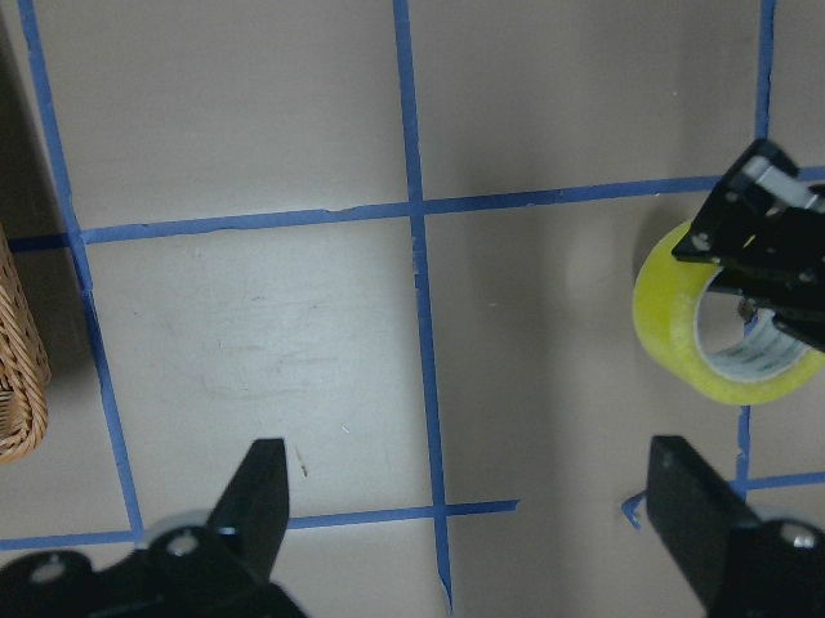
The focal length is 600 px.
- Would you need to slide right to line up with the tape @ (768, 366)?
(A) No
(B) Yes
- (B) Yes
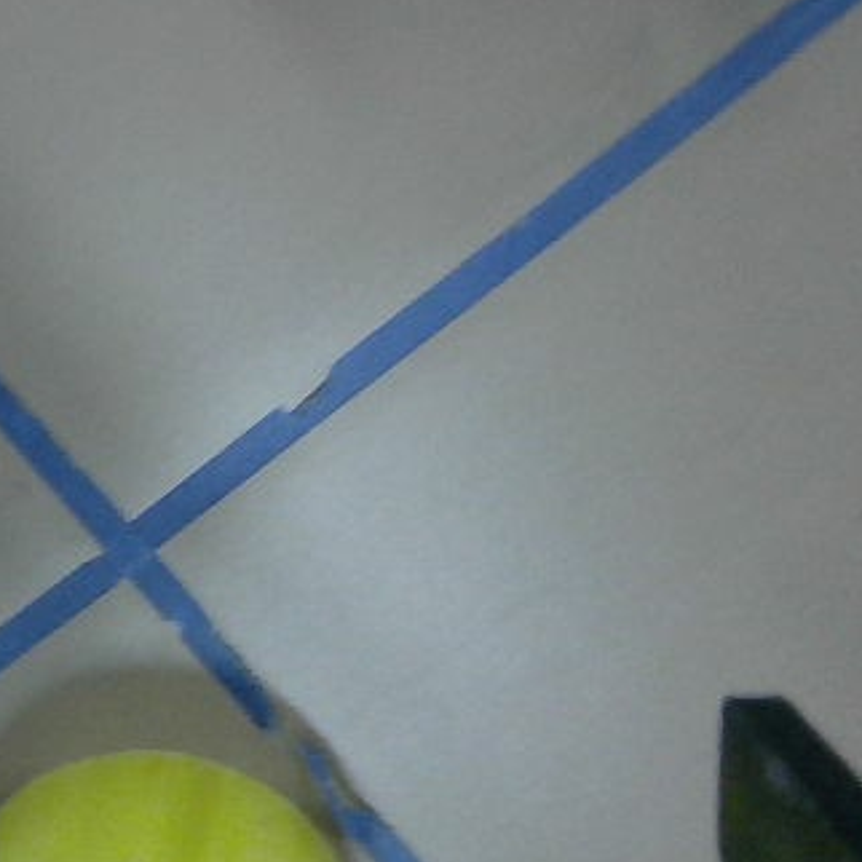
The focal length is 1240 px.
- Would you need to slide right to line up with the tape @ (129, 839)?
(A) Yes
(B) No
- (B) No
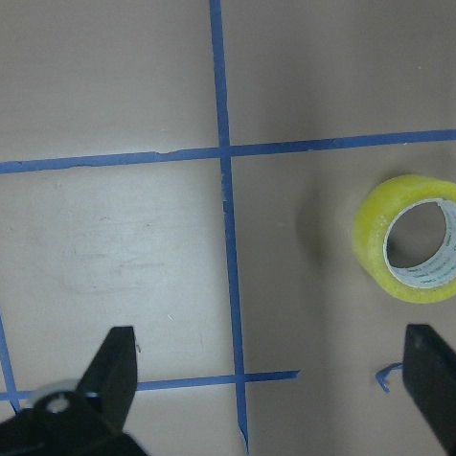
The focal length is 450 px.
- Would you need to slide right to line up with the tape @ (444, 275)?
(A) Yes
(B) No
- (A) Yes
